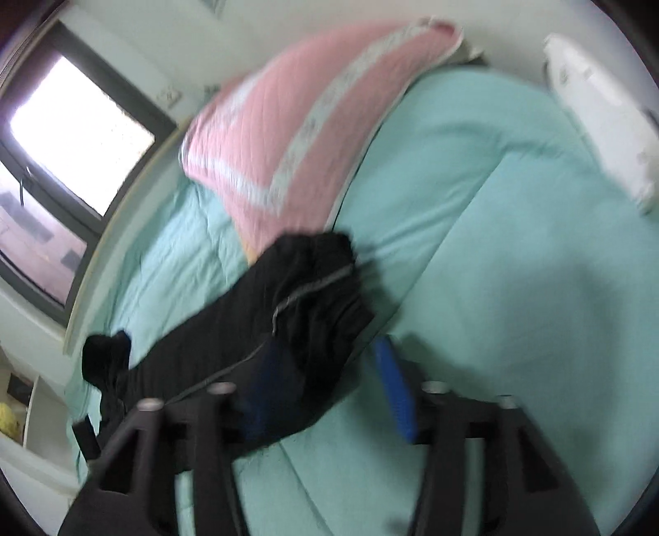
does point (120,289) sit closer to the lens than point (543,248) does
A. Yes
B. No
B
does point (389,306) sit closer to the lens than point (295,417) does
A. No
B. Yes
A
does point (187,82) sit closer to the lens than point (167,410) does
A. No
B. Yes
A
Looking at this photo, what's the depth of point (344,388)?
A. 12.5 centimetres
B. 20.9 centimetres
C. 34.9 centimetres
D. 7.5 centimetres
A
